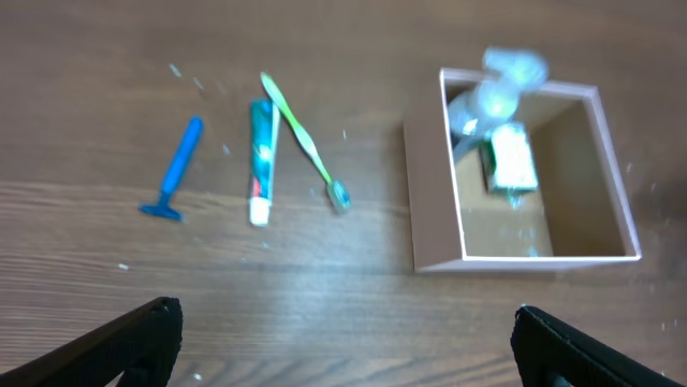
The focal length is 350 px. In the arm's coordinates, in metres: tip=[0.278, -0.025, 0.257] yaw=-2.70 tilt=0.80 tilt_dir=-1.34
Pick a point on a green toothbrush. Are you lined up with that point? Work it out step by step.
Green toothbrush: at (337, 191)
Spot straight below the gripper: (285, 313)
Offset right in the image: about 0.046 m
Offset up in the image: about 0.124 m
Image right, in the arm's axes = (cos(yaw), sin(yaw)) = (cos(-2.70), sin(-2.70)) = (-0.904, -0.427)
Image up, in the arm's axes = (-sin(yaw), cos(yaw)) = (0.427, -0.904)
Move = offset right * image right + offset up * image up = 0.046 * (-0.904, -0.427) + 0.124 * (0.427, -0.904) = (0.011, -0.132) m
Goal = tip + move = (0.278, -0.025) + (0.011, -0.132) = (0.289, -0.157) m
Distance to move = sqrt(0.011^2 + (-0.132)^2) = 0.132 m
Lined up (within 0.02 m)? 0.132 >= 0.02, so no
